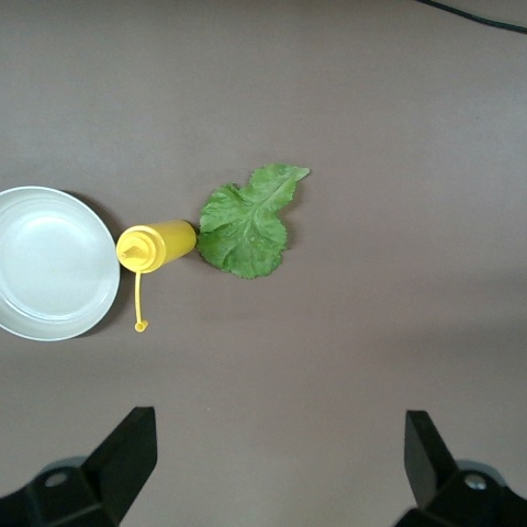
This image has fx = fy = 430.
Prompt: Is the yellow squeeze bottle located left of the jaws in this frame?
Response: Yes

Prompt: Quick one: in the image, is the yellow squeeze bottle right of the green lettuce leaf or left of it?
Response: Left

